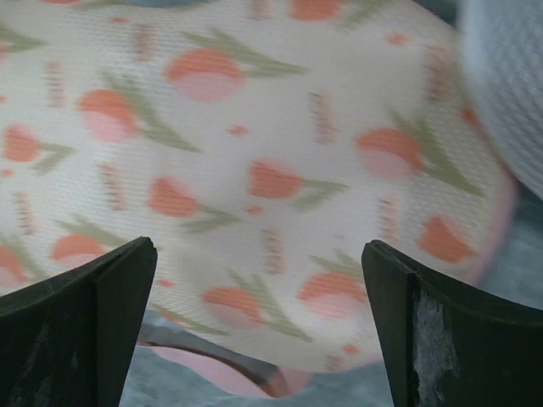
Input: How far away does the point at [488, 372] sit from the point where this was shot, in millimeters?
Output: The point at [488, 372] sits about 63 mm away.
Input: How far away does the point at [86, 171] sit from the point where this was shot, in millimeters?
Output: The point at [86, 171] sits about 169 mm away.
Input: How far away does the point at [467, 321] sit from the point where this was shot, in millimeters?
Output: The point at [467, 321] sits about 70 mm away.
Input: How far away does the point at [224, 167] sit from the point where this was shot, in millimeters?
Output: The point at [224, 167] sits about 158 mm away.
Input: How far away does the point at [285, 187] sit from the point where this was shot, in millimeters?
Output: The point at [285, 187] sits about 158 mm away.
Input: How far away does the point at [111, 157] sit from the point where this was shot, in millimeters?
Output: The point at [111, 157] sits about 166 mm away.
